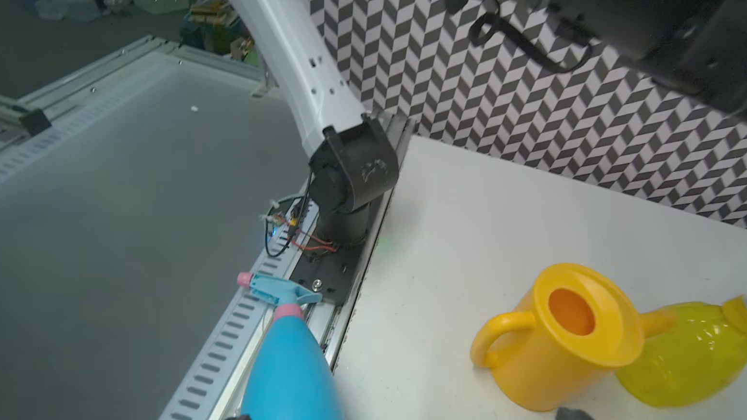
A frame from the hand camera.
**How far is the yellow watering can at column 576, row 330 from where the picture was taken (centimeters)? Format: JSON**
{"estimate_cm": 29.6}

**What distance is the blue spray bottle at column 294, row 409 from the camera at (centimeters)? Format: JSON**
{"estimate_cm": 24.2}

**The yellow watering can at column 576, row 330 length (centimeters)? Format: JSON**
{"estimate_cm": 14.3}

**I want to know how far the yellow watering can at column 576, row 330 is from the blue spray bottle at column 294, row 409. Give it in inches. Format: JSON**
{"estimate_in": 10.0}

